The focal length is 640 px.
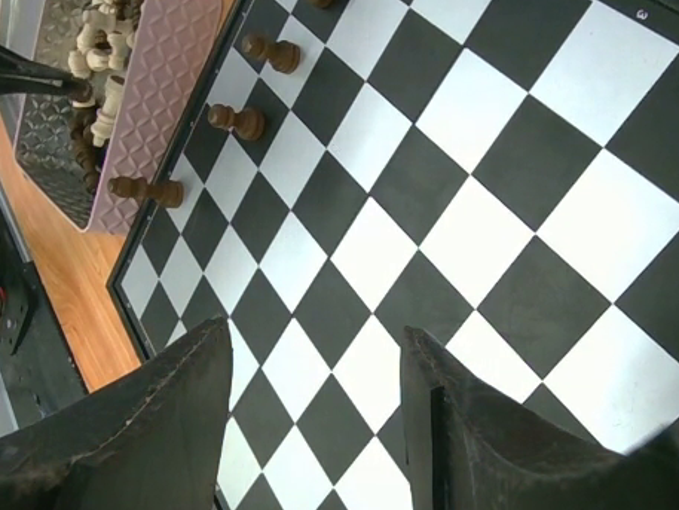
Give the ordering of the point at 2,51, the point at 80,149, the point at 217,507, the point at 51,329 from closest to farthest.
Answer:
the point at 217,507, the point at 2,51, the point at 80,149, the point at 51,329

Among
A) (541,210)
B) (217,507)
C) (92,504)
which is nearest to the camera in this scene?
(92,504)

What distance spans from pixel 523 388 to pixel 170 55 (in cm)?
29.5

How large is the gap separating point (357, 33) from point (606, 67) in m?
0.119

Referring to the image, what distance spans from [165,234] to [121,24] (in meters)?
0.172

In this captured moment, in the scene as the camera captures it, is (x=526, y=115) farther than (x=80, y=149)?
No

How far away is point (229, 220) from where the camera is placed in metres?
0.346

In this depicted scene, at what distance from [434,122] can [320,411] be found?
135 millimetres

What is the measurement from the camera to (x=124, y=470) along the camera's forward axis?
0.252 feet

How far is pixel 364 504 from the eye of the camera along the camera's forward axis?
265mm

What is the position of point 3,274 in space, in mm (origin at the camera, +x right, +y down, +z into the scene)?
(-335, 19, 632)

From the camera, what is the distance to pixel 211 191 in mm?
361

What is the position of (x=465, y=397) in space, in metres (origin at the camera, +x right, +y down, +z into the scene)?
(0.019, 0.021, 0.095)

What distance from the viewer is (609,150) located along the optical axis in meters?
0.203

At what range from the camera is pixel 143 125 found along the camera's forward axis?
39.9cm

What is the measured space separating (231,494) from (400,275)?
6.19 inches

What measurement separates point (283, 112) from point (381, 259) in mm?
102

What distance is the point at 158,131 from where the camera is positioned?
40.8 cm

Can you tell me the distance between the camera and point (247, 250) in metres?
0.333

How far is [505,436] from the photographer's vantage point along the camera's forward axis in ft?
0.263

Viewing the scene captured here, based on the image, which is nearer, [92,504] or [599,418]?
[92,504]

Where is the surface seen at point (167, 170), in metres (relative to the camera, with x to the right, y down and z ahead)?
(-0.107, -0.053, 0.398)

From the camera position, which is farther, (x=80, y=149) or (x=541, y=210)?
(x=80, y=149)
